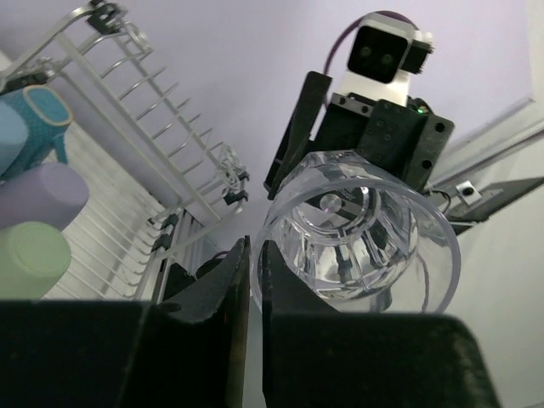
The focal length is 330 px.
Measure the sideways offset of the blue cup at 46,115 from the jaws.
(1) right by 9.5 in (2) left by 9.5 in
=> (2) left by 9.5 in
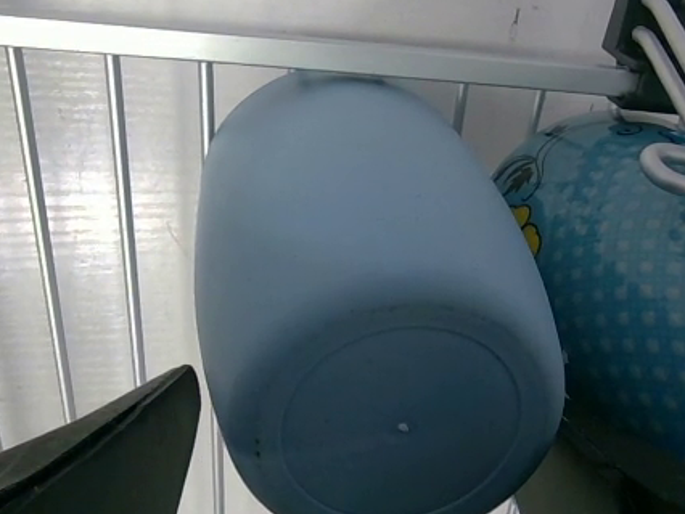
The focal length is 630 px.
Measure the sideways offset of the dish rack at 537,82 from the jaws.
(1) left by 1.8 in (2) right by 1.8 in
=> (2) right by 1.8 in
